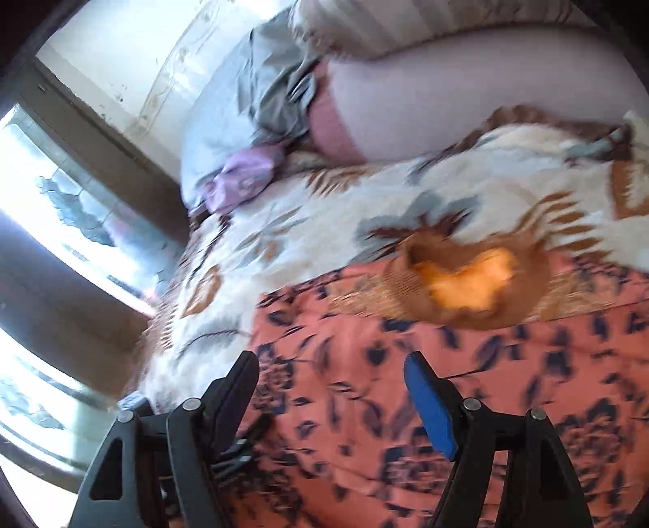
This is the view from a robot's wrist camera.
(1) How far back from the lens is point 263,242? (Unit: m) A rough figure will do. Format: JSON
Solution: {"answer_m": 0.40}
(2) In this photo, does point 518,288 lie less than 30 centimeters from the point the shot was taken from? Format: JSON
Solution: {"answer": true}
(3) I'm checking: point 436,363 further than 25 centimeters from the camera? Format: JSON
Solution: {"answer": false}
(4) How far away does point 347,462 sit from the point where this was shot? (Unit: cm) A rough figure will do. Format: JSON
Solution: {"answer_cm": 15}
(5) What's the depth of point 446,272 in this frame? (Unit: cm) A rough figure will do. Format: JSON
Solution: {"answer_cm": 19}
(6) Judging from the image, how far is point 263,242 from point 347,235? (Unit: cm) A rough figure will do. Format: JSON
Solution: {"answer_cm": 16}
